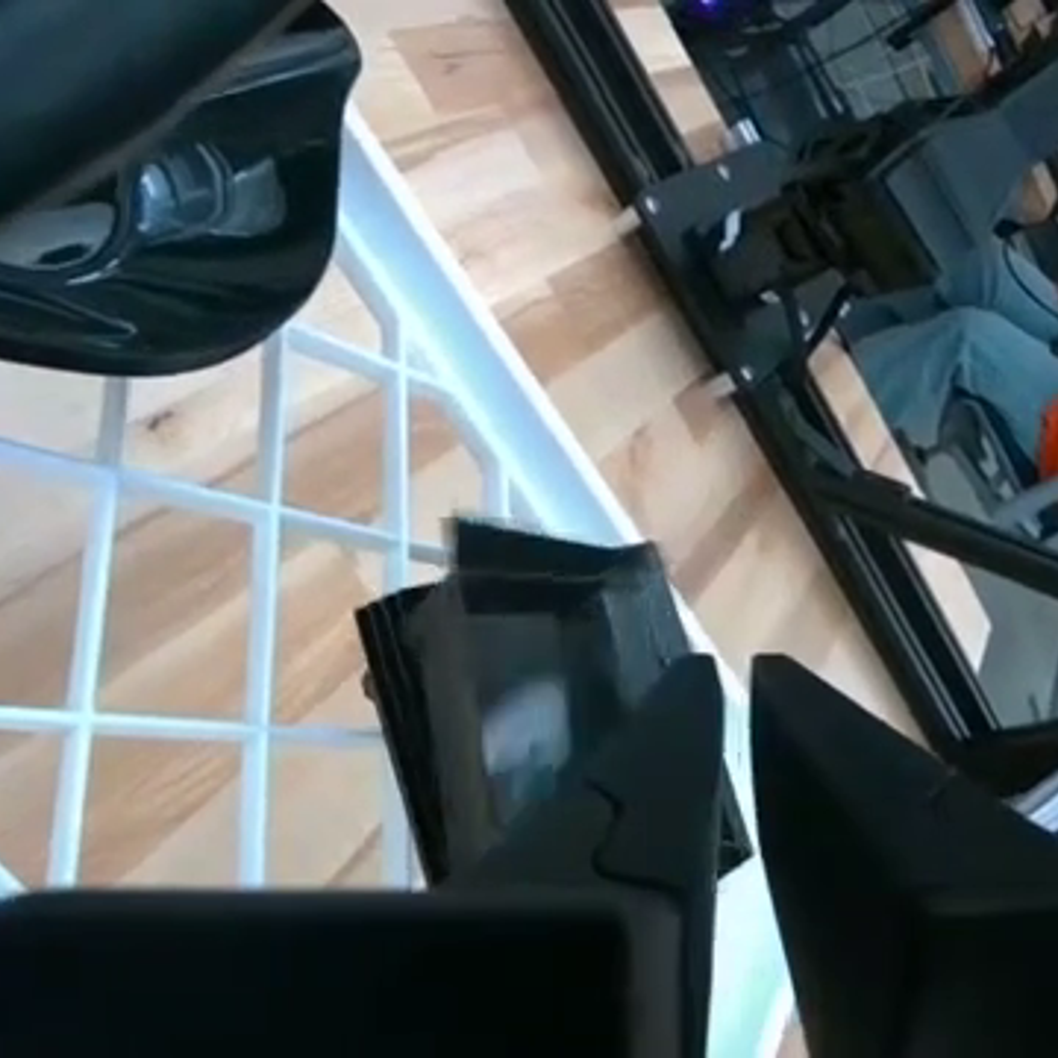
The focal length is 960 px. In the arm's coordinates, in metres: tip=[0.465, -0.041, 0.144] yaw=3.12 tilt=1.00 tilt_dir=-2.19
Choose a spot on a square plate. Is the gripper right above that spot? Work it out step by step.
Square plate: at (545, 674)
Where the gripper would land: (514, 764)
Offset right in the picture ≈ 0.006 m
Offset up in the picture ≈ 0.015 m
Picture right, in the arm's axes = (cos(yaw), sin(yaw)) = (cos(3.12), sin(3.12)) = (-1.000, 0.022)
Picture up, in the arm's axes = (-sin(yaw), cos(yaw)) = (-0.022, -1.000)
Move = offset right × picture right + offset up × picture up = 0.006 × (-1.000, 0.022) + 0.015 × (-0.022, -1.000) = (-0.006, -0.015) m
Target = tip + move = (0.465, -0.041) + (-0.006, -0.015) = (0.459, -0.056) m
Distance to move = √((-0.006)² + (-0.015)²) = 0.016 m
Lined up (within 0.02 m)? 0.016 < 0.02, so yes
